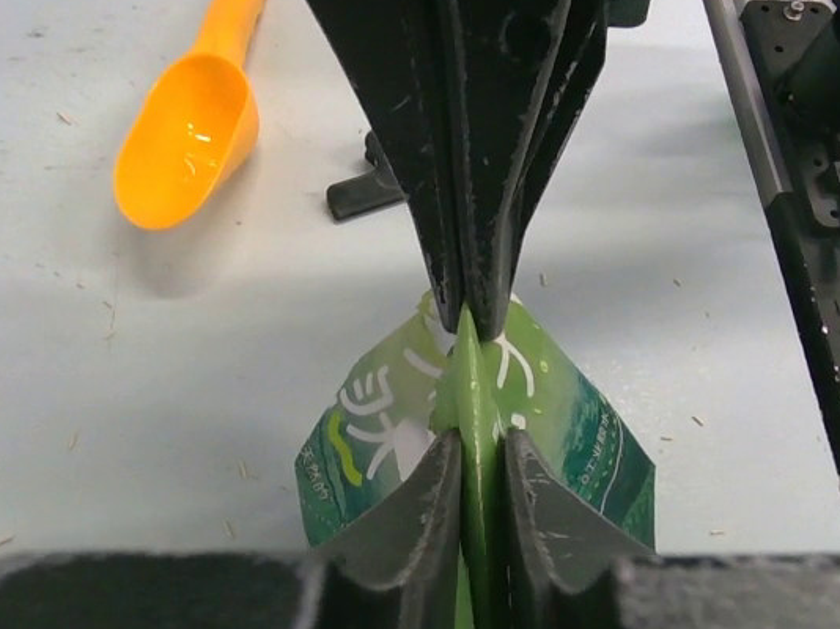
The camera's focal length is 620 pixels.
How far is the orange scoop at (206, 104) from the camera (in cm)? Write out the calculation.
Physical size ≈ 6.4 cm
Endpoints: (161, 75), (256, 136)
Size in pixels = √((256 − 161)² + (136 − 75)²) = 113 px
Depth = focal length × physical size ÷ size in pixels = 620 × 6.4 ÷ 113 = 35.1 cm
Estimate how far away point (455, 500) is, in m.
0.120
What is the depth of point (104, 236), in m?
0.350
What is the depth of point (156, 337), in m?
0.333
